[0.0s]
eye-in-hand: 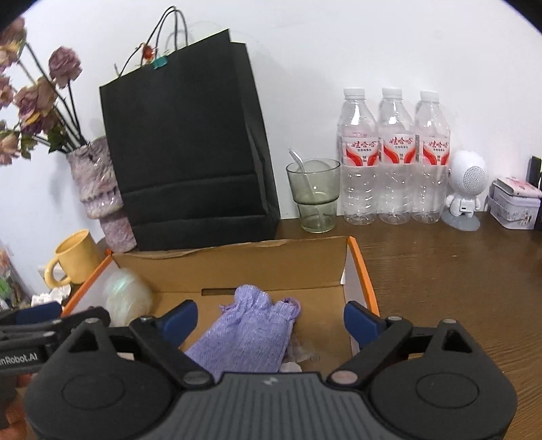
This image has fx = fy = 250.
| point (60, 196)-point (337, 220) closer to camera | point (337, 220) |
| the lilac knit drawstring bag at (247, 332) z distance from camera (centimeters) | 21.6 |
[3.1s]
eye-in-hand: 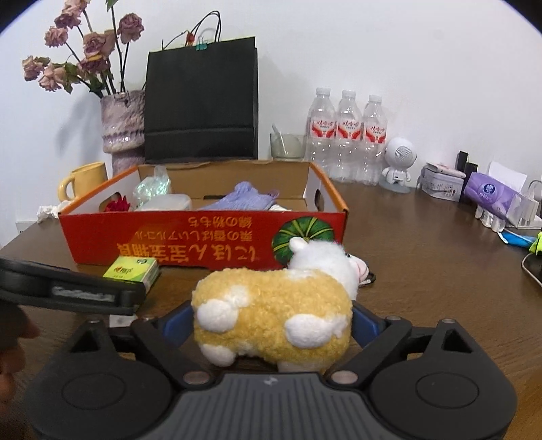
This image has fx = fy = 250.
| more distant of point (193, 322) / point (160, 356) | point (193, 322) |
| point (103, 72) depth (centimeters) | 36.6 |
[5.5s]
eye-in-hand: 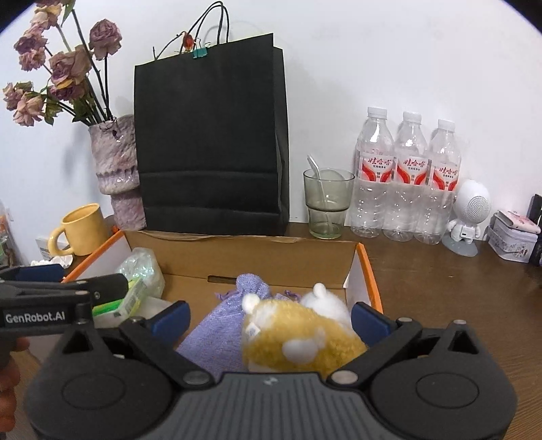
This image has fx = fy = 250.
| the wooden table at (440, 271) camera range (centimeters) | 33.8 |
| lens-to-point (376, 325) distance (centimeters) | 10.1 |
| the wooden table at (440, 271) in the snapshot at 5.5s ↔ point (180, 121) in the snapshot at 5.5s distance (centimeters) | 47.7 |
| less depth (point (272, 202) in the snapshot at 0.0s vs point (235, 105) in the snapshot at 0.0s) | point (235, 105) in the snapshot at 0.0s |
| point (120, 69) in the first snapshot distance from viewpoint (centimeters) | 35.4 |
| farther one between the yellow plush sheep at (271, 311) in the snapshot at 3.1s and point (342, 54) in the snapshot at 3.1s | point (342, 54) in the snapshot at 3.1s |
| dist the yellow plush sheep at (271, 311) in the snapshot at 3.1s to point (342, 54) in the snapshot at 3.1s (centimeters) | 63.0 |
